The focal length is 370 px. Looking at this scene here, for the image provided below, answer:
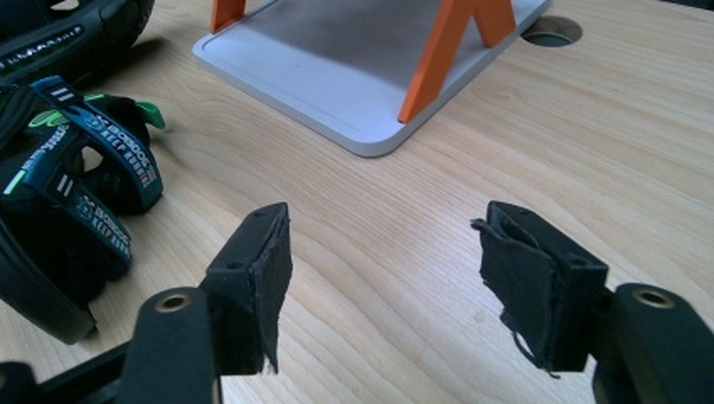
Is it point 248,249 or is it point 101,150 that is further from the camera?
point 101,150

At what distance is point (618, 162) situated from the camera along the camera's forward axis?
21.8 cm

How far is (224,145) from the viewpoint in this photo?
0.273 meters

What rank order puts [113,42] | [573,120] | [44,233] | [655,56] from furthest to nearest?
[113,42], [655,56], [573,120], [44,233]

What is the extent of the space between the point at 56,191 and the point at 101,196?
70mm

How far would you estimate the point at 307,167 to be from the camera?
24.9 cm

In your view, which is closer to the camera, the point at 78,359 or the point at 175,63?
the point at 78,359

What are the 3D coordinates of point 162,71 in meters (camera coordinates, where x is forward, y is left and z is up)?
(0.350, 0.187, 0.125)

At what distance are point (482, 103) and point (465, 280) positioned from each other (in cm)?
13.9

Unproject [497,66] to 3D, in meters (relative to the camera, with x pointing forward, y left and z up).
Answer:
(0.287, -0.111, 0.107)

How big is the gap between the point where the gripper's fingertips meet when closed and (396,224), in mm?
102

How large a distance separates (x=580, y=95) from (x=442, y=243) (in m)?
0.157

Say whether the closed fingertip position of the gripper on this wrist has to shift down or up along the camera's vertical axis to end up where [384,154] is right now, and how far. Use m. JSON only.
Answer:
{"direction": "up", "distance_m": 0.038}

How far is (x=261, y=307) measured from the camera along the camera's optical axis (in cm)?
7.3

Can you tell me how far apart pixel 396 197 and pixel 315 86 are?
11.9cm

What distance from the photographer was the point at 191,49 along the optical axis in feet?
1.207

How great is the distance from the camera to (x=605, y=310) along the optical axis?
70 millimetres

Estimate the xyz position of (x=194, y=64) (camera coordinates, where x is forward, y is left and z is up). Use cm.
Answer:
(34.9, 15.5, 13.1)

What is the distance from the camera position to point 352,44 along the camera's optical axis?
314 millimetres

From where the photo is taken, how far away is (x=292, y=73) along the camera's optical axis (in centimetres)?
30.1

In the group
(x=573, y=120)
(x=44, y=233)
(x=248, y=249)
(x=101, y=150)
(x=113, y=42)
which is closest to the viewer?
(x=248, y=249)

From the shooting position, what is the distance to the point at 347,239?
21.1 cm

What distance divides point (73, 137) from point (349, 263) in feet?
0.542

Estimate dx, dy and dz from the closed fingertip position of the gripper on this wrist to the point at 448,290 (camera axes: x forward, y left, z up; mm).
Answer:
(73, -38, -38)

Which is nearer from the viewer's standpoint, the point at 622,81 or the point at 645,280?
the point at 645,280

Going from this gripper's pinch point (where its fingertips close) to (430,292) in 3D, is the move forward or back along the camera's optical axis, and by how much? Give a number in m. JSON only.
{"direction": "forward", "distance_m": 0.074}

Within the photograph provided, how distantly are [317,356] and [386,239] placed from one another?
0.234 feet
